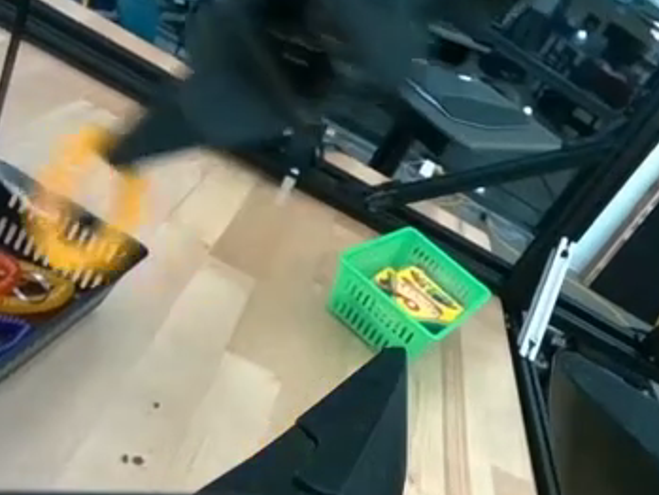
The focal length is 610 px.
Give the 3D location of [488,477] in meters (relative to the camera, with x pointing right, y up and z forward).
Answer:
(0.130, -0.188, 0.480)

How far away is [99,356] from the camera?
0.409m

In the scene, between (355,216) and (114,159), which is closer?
(114,159)

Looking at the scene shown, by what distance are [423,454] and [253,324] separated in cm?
17.2

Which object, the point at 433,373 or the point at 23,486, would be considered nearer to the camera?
the point at 23,486

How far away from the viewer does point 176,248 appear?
548 mm

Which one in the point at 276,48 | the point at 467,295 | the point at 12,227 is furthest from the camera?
the point at 467,295

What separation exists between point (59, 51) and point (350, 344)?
501mm

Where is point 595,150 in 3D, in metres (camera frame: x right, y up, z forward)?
(0.309, 0.114, 0.678)

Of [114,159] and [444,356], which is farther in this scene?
[444,356]

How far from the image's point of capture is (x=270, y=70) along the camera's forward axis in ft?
0.798

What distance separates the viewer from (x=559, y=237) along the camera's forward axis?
0.712 meters

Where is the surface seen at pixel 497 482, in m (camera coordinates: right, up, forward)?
(0.137, -0.192, 0.479)

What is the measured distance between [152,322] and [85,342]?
0.052m

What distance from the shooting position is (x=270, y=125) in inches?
9.90

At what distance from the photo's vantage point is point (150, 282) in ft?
1.621

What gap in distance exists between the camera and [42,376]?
37.8 centimetres

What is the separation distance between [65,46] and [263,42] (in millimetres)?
618

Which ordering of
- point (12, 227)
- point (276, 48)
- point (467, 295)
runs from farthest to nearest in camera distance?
1. point (467, 295)
2. point (12, 227)
3. point (276, 48)

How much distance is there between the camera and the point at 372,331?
54.1 centimetres

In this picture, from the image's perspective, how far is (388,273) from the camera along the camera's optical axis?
60.3 centimetres

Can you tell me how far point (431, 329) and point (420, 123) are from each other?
2.126 ft
